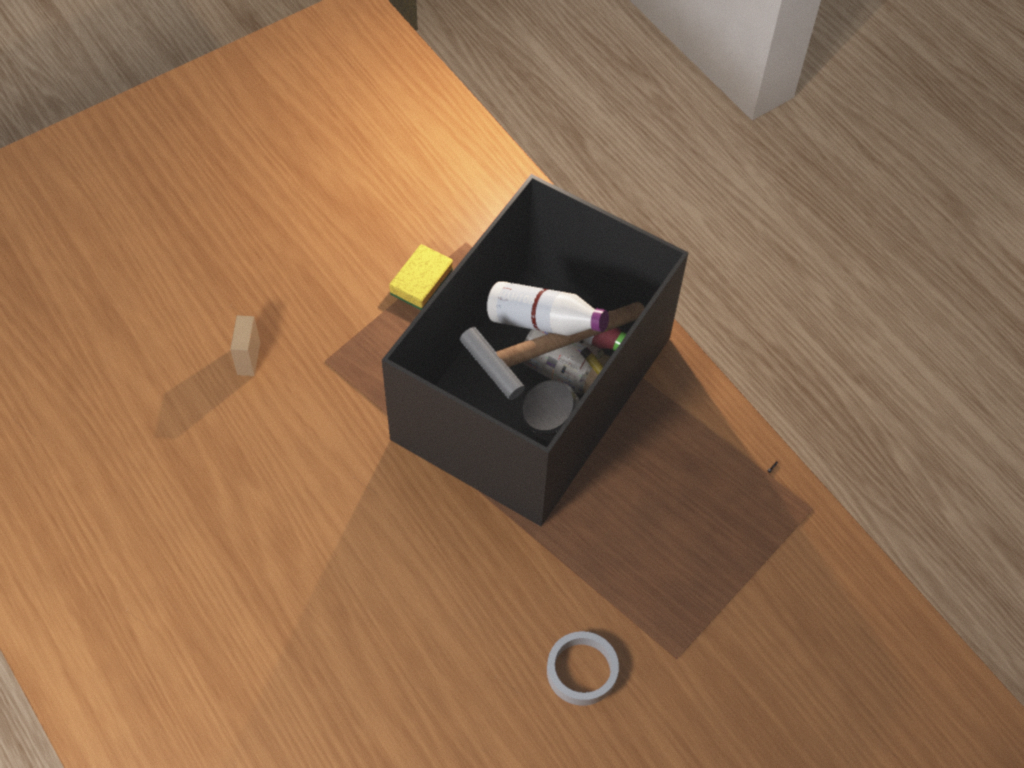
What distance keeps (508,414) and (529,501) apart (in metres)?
0.180

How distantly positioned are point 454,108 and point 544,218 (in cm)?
40.1

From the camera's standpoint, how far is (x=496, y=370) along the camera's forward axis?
6.162ft

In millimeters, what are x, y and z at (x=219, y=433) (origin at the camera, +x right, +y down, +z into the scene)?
(-428, 73, 2073)

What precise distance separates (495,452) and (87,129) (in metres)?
0.978

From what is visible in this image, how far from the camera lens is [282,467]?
6.714 feet

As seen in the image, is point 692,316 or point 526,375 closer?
point 526,375

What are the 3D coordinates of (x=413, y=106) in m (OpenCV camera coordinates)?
(-0.168, -0.473, 2.410)

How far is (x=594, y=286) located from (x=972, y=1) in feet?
6.509

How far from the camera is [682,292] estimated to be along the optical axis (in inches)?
123.64

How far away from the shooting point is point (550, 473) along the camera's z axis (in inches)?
74.27

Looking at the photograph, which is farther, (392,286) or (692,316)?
(692,316)

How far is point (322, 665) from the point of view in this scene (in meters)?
1.894

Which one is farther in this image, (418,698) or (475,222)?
(475,222)

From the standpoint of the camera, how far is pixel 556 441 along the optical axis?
1825 mm

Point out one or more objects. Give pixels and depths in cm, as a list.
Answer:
- hammer (533, 349): 193.1 cm
- sponge (421, 277): 218.9 cm

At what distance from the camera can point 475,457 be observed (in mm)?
1950

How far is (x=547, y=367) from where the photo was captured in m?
2.080
